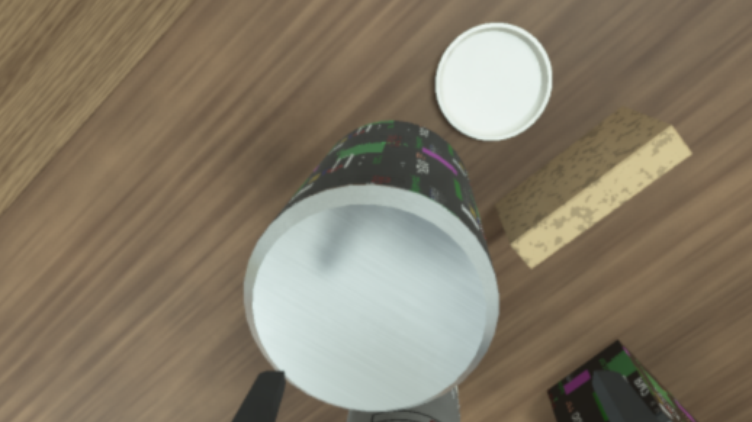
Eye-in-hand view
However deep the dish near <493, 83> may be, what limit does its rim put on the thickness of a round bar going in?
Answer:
47 mm
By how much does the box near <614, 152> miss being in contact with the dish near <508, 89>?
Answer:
22 mm
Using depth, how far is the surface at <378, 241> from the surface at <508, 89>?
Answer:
122 mm
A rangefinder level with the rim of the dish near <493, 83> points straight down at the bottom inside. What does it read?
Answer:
7 mm
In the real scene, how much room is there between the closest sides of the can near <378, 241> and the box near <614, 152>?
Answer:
12 mm
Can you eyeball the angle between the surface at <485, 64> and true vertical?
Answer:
90 deg
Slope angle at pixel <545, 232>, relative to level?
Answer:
1 deg
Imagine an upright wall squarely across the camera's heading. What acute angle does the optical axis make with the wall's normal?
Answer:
69 deg
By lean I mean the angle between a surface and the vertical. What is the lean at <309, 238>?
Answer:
90 deg
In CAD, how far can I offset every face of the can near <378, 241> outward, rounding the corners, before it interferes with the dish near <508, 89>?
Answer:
8 mm
